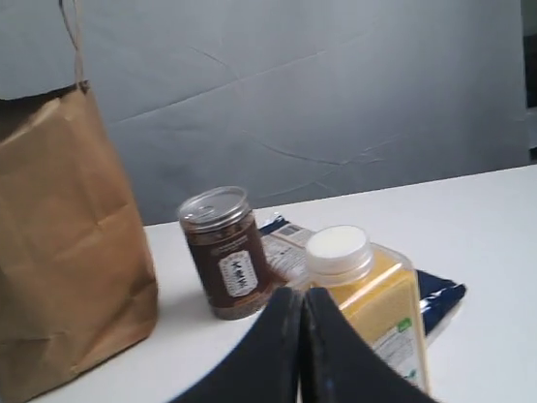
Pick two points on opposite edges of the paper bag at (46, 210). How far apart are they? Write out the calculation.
Physical size ≈ 31.4 cm
Opposite edges: (22, 99), (82, 371)
Apparent size = √((82 - 22)² + (371 - 99)²) = 279 px
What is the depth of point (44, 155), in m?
0.418
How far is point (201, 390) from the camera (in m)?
0.070
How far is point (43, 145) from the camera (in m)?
0.415
